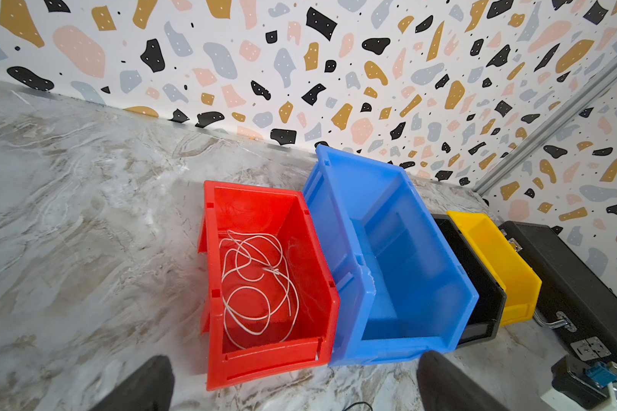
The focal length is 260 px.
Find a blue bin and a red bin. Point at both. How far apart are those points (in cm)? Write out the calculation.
Blue bin: pixel (409, 295), depth ≈ 34.5 cm
Red bin: pixel (242, 208), depth ≈ 30.9 cm
Difference across the image ≈ 24.4 cm
Depth difference = 34.5 - 30.9 = 3.6 cm
Distance = √(difference across the image² + depth difference²) = √(24.4² + 3.6²) = 24.7 cm
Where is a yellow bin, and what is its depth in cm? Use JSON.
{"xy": [508, 267], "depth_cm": 44.9}
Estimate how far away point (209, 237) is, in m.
0.234
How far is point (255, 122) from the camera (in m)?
0.489
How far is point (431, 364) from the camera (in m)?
0.085
